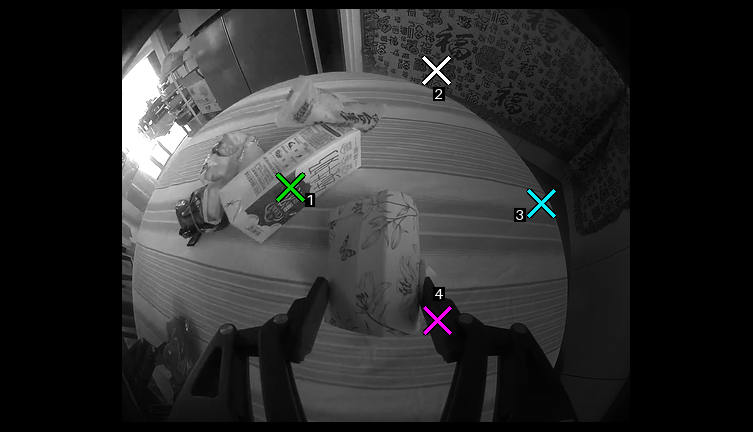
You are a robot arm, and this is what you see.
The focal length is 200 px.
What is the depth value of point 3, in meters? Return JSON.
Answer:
{"estimate_m": 0.156}
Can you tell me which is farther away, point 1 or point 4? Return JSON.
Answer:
{"estimate": "point 1"}
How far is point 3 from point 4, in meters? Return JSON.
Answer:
{"estimate_m": 0.189}
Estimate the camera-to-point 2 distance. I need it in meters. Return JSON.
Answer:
{"estimate_m": 0.481}
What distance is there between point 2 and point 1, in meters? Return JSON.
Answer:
{"estimate_m": 0.677}
